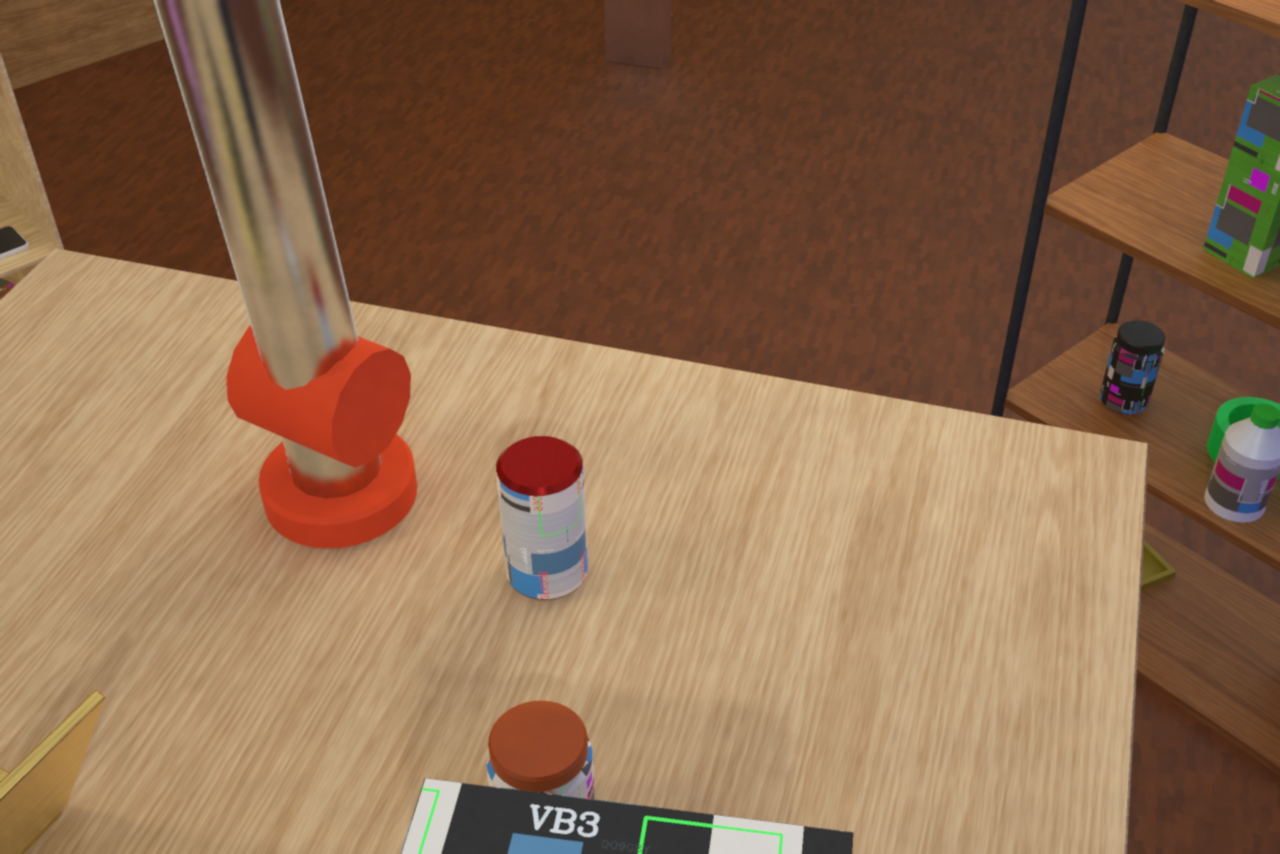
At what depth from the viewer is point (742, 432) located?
51.23 inches

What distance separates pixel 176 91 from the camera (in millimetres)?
3213

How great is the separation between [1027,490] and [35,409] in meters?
0.894

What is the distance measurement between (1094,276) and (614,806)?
7.181ft

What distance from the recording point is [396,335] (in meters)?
1.413

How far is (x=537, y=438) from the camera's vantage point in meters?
1.113

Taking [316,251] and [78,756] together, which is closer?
[78,756]

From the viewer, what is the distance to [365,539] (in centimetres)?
119.4

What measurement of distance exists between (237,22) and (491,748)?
0.483m

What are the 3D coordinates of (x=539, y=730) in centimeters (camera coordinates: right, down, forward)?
(-6.5, 19.6, 93.9)

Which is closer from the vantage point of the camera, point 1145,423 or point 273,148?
point 273,148

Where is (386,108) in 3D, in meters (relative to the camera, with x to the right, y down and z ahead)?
(-0.549, -0.690, 3.147)

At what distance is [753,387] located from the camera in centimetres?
134.9

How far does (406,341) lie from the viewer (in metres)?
1.406

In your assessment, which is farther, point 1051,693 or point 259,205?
point 1051,693

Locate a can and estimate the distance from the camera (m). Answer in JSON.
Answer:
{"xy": [543, 516], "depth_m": 1.086}

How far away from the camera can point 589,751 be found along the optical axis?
948mm

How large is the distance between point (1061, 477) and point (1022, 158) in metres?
1.860
